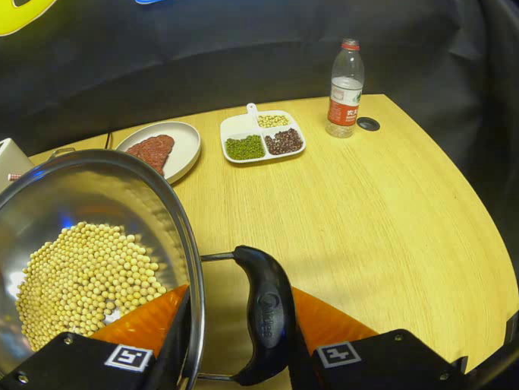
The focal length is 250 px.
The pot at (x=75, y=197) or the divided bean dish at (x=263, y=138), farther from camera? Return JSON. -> {"estimate": "divided bean dish"}
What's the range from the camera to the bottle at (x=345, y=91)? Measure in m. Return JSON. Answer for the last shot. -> {"estimate_m": 0.389}
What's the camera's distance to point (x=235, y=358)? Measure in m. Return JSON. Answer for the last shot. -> {"estimate_m": 0.226}
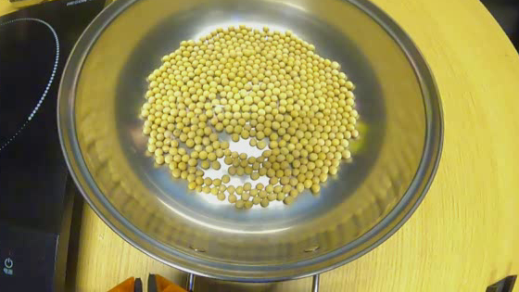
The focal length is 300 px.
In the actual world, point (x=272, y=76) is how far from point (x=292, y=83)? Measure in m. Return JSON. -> {"estimate_m": 0.018}
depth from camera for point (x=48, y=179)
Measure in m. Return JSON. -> {"estimate_m": 0.177}
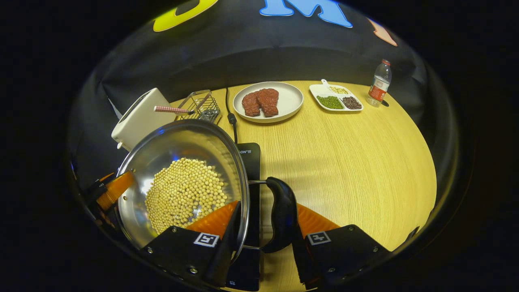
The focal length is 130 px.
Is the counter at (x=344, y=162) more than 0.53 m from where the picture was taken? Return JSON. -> {"estimate": false}
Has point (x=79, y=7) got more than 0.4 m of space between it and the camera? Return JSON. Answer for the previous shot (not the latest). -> {"estimate": false}
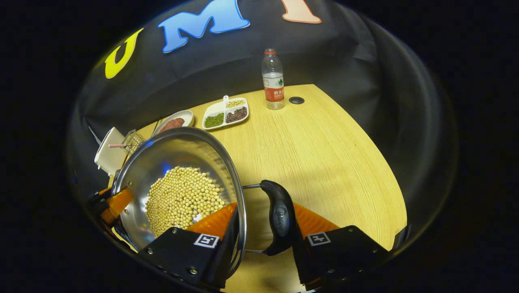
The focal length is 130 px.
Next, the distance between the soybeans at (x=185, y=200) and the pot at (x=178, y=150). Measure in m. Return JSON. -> {"estimate_m": 0.099}
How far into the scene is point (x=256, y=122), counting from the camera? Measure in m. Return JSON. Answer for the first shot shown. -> {"estimate_m": 0.502}
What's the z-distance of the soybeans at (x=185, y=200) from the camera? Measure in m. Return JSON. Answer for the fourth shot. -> {"estimate_m": 0.171}
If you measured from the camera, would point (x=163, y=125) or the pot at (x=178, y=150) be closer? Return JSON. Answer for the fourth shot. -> {"estimate": "pot at (x=178, y=150)"}
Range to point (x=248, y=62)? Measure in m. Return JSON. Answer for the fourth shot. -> {"estimate_m": 0.398}
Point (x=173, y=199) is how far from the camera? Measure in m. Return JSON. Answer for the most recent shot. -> {"estimate_m": 0.173}
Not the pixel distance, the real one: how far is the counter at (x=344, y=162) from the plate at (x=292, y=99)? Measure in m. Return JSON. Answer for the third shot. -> {"estimate_m": 0.255}
